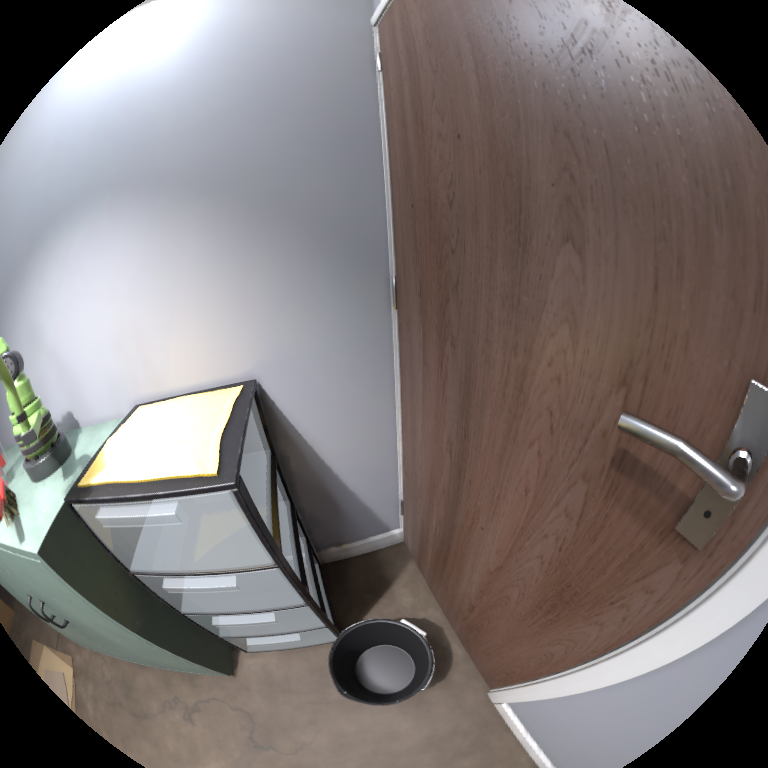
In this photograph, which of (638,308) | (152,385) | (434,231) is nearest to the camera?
(638,308)

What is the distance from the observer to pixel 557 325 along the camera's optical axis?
10.03 inches

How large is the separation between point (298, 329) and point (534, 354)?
530 millimetres

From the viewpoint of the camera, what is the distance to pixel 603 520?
0.688 feet

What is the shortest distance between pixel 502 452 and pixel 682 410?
28.3cm

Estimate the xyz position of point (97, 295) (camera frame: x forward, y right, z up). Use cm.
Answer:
(39.4, -74.1, 22.9)

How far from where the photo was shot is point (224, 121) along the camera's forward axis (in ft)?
1.16

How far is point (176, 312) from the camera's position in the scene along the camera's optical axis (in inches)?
20.07

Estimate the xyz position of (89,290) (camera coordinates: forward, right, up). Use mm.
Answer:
(376, -769, 244)

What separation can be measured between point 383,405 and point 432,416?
8.66 inches

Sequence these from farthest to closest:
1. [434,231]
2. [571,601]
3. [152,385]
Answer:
[152,385], [434,231], [571,601]

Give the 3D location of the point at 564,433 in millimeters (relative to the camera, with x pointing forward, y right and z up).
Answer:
(268, 212, -58)

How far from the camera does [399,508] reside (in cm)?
101.5

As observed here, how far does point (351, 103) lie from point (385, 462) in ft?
3.59

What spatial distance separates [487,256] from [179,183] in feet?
2.29

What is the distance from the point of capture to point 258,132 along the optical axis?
40.3 cm

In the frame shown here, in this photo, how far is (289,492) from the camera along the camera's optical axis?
0.77 meters

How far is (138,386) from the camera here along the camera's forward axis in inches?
20.66

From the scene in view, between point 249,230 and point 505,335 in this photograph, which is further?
point 249,230

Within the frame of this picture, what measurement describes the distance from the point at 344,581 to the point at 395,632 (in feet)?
1.26

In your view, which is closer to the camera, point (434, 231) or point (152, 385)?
point (434, 231)

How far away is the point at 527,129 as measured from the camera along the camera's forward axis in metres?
0.18

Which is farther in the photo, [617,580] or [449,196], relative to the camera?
[449,196]
